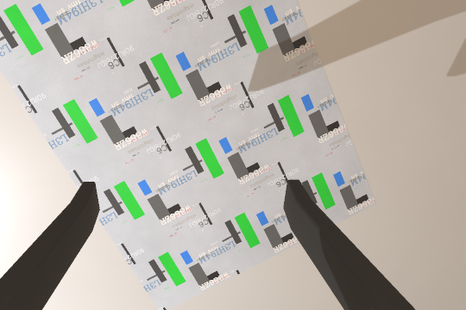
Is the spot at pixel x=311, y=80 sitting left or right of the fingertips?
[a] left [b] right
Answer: [b]
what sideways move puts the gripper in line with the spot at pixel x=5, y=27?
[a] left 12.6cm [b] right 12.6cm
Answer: [a]
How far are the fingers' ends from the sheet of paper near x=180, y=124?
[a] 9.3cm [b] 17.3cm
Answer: [a]
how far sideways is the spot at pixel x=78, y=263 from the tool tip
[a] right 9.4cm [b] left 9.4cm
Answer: [b]
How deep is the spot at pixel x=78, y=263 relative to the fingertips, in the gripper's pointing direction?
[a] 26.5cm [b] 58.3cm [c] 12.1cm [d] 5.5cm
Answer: [d]
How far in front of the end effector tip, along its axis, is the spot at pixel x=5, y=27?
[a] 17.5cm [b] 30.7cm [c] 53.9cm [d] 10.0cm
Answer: [d]
